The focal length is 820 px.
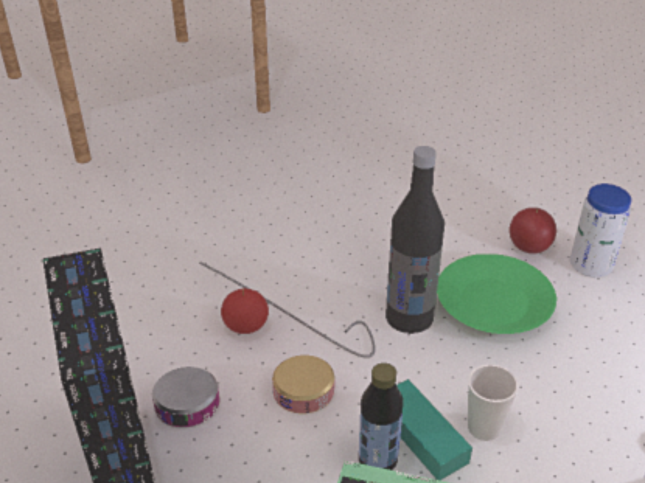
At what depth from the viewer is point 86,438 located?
83.8 centimetres

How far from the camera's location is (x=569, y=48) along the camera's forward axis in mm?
2053

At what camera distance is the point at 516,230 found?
1361 millimetres

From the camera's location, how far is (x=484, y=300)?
1.292 m

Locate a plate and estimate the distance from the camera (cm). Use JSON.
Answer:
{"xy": [496, 294], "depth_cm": 130.4}

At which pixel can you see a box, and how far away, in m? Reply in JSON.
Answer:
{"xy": [103, 396], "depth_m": 0.812}

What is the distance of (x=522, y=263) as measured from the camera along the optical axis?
133.7 cm

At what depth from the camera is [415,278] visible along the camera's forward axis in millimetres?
1171

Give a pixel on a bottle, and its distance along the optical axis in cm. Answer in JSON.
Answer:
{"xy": [415, 250], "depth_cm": 114.0}

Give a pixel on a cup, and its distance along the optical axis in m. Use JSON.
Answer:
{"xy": [484, 410], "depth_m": 1.029}

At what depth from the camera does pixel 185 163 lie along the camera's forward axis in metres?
1.606
